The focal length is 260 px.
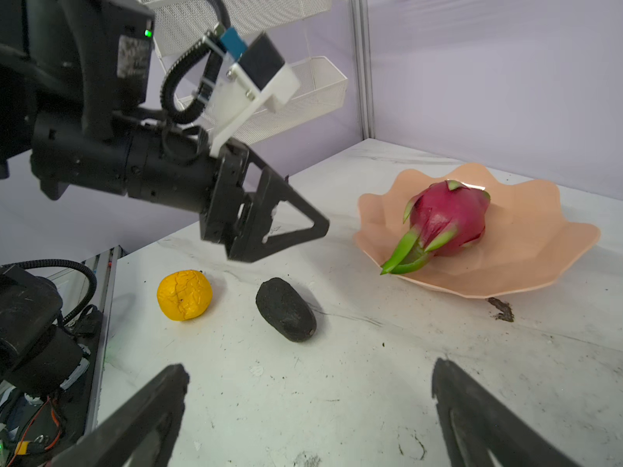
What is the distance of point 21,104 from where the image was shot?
6.11 inches

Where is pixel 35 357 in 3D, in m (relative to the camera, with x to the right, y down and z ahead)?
(-0.301, 0.126, 0.284)

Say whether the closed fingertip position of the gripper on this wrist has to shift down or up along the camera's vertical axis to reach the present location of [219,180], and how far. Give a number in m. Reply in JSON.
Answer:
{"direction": "up", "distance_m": 0.083}

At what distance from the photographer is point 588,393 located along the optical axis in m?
0.227

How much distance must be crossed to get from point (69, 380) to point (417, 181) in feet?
1.813

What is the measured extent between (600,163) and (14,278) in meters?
0.784

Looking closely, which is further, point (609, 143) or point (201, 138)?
point (609, 143)

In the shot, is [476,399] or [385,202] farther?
[385,202]

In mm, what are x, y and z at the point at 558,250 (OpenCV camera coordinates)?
(258, 17, 280)

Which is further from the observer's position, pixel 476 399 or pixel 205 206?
pixel 205 206

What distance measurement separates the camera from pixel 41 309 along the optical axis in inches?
11.09

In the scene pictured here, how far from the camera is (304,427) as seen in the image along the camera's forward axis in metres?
0.249

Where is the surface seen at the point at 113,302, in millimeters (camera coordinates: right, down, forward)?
(-339, 111, 446)

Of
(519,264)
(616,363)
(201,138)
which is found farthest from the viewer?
(519,264)

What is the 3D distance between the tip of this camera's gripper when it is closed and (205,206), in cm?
15.1

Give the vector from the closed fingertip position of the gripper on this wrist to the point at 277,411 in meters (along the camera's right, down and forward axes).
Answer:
(-0.031, 0.118, 0.168)

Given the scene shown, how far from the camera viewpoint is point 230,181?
0.186 meters

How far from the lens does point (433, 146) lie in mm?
643

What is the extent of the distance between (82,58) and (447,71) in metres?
0.614

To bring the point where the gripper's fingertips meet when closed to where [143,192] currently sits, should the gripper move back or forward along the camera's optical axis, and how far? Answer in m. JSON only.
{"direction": "forward", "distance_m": 0.090}

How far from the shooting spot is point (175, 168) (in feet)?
0.612

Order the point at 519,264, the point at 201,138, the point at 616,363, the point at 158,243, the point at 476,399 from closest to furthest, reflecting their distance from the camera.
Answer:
the point at 476,399
the point at 201,138
the point at 616,363
the point at 519,264
the point at 158,243

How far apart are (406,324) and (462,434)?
0.775 feet

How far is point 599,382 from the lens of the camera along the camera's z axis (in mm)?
231

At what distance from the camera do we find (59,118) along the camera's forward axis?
154 mm

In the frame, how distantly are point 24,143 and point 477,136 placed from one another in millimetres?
664

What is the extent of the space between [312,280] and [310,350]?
10.5 cm
